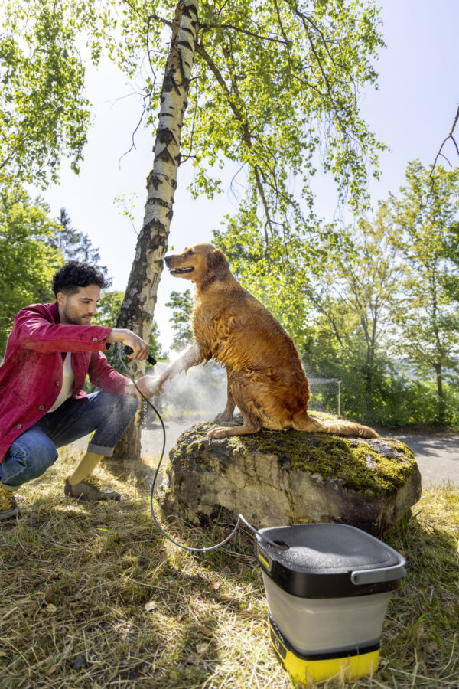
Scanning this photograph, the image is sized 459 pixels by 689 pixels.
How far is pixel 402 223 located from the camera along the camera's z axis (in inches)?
540

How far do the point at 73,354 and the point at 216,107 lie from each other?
17.9 feet

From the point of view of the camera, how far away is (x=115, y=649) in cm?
150

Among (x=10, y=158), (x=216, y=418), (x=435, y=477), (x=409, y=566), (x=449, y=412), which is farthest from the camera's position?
(x=449, y=412)

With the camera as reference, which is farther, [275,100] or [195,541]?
[275,100]

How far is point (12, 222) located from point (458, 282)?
55.0ft

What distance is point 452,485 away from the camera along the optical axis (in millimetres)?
4012

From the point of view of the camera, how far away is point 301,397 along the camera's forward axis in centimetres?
289

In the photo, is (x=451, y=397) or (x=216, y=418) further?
(x=451, y=397)

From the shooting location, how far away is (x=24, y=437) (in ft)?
8.07

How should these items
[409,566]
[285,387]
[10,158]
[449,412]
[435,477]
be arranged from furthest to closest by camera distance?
[449,412]
[10,158]
[435,477]
[285,387]
[409,566]

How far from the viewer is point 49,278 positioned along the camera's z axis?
47.3ft

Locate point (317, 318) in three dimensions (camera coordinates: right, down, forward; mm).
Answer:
(3667, -1064, 15148)

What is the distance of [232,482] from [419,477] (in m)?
1.34

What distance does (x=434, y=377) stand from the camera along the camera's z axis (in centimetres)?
1346

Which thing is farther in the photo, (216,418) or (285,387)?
(216,418)

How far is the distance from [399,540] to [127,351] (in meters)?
2.28

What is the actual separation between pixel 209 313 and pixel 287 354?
0.73 metres

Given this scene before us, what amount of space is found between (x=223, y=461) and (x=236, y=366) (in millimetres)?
748

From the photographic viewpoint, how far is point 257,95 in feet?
23.4

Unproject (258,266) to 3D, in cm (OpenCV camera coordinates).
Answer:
(61, -160, 754)

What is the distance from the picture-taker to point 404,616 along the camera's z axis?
5.81 ft

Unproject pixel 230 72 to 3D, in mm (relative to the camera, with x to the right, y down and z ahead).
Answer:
(21, -4936, 6625)
